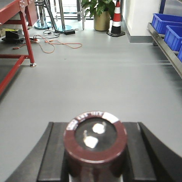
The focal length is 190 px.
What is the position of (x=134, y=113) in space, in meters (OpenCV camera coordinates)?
(0.385, 0.198, 1.649)

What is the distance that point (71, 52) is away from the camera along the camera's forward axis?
2.677 metres

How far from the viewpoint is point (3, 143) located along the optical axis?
4.808ft

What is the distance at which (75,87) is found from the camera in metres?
1.983

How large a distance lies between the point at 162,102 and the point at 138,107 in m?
0.241

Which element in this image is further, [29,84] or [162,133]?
[29,84]

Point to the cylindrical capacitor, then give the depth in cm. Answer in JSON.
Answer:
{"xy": [95, 133], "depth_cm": 9.6}

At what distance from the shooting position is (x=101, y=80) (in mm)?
2072

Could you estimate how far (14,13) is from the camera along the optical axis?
184.2cm

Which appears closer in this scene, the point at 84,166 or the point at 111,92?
the point at 84,166

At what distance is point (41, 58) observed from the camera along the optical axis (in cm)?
255.2

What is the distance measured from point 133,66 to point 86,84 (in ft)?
2.187

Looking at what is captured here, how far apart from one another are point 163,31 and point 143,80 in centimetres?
65.2

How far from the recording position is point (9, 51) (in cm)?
267.2

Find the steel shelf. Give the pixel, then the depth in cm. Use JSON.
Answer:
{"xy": [180, 74], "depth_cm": 157.1}

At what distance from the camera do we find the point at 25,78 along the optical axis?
2.172m

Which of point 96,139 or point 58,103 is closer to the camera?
point 96,139

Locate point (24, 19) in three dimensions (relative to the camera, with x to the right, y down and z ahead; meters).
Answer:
(-0.736, -0.794, 2.100)

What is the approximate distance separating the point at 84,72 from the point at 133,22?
108.2 cm
